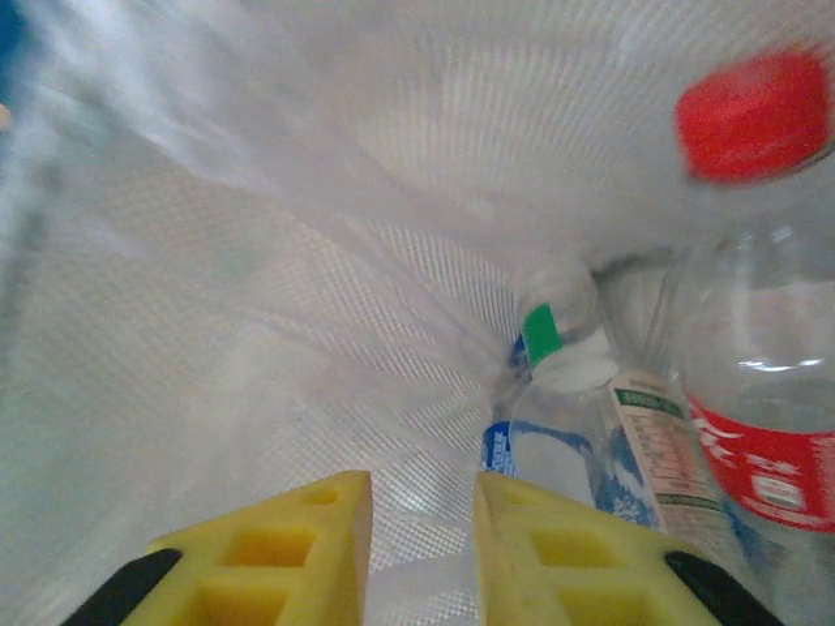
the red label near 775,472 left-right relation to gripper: right
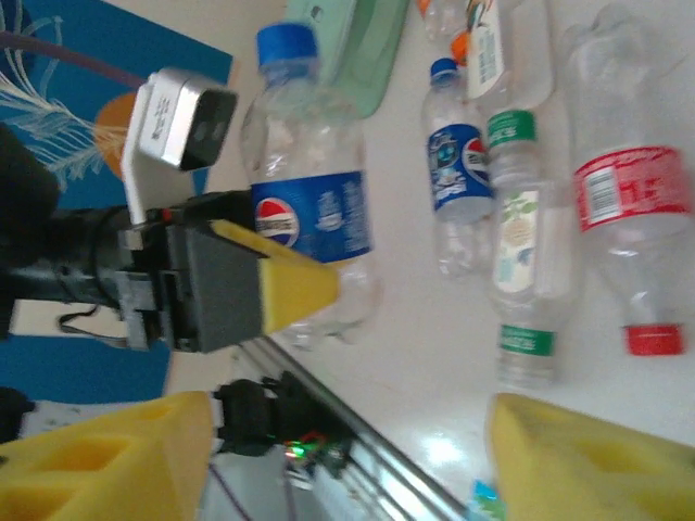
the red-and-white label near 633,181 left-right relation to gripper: right
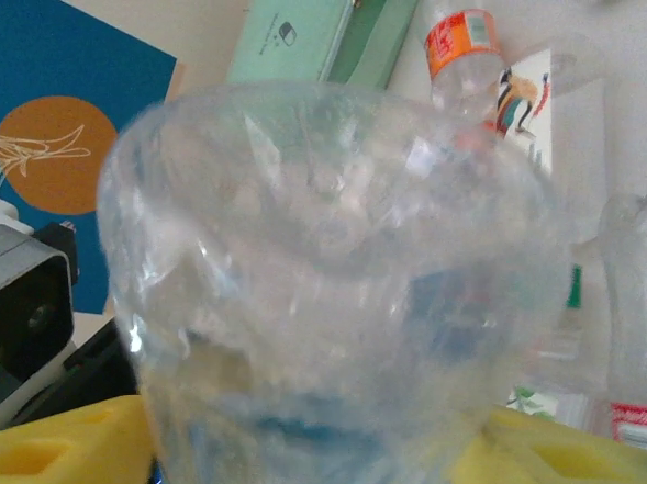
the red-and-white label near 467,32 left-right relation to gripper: right
